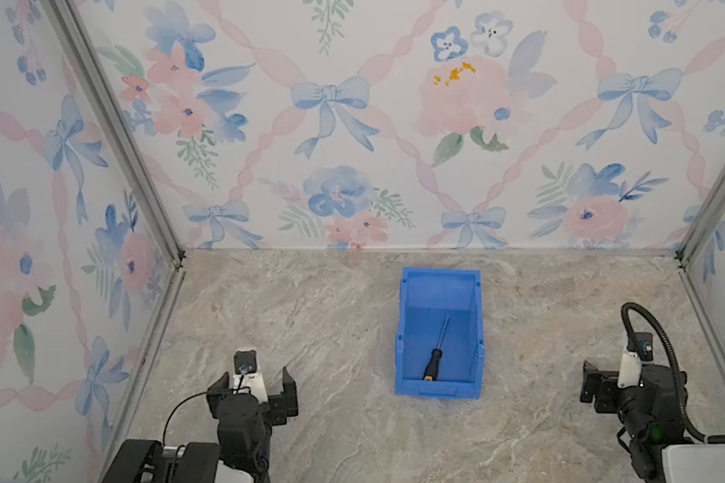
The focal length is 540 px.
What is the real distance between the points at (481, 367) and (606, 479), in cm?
27.7
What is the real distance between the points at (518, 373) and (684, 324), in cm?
37.6
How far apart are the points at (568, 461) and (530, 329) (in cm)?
28.2
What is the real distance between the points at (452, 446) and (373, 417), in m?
0.150
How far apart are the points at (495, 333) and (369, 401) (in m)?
0.296
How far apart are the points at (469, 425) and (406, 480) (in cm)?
15.1
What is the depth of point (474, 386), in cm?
94.1
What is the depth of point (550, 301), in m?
1.141
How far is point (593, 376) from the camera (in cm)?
87.7
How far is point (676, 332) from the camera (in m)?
1.089
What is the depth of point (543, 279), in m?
1.180
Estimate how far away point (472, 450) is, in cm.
93.1
